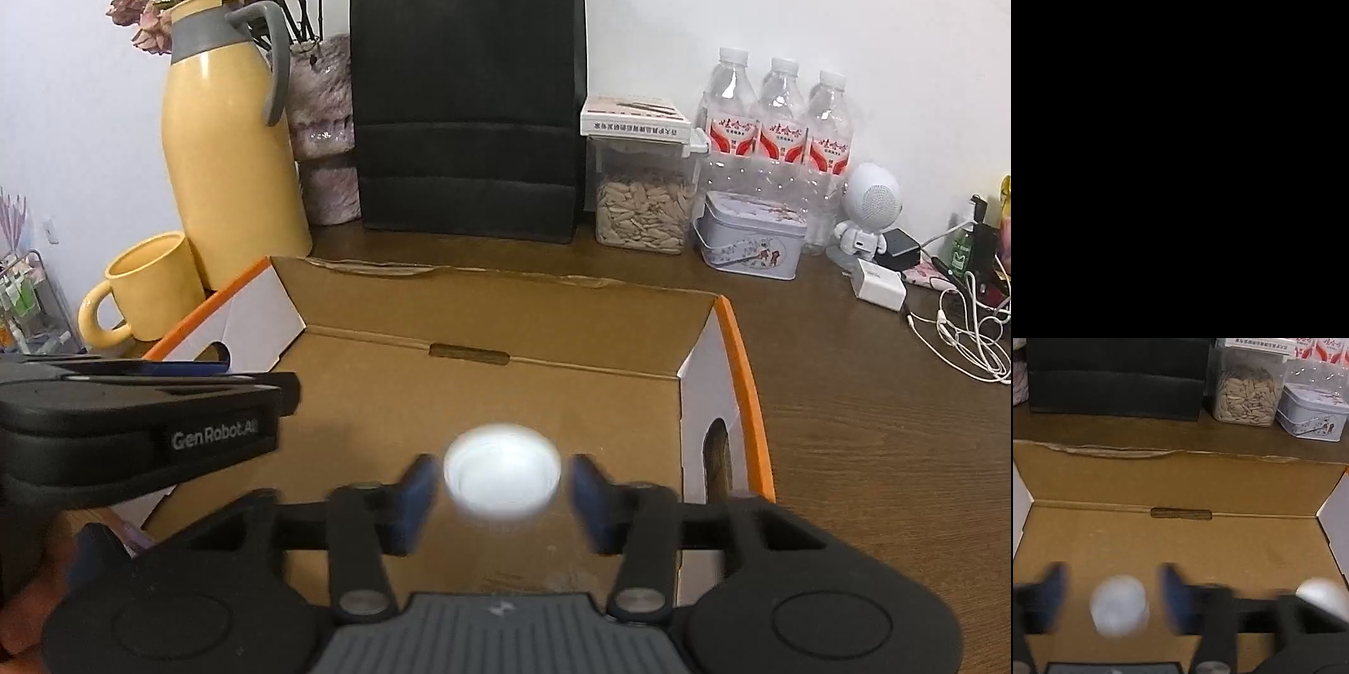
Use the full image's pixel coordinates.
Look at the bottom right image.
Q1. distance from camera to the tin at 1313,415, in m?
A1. 0.478 metres from the camera.

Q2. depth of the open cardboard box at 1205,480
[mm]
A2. Depth: 301 millimetres.

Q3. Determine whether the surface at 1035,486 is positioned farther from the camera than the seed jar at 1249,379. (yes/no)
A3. No

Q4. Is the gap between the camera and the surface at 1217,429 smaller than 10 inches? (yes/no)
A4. No

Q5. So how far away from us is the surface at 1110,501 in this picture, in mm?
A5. I'd estimate 307 millimetres.

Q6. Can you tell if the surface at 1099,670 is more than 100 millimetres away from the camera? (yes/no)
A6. No

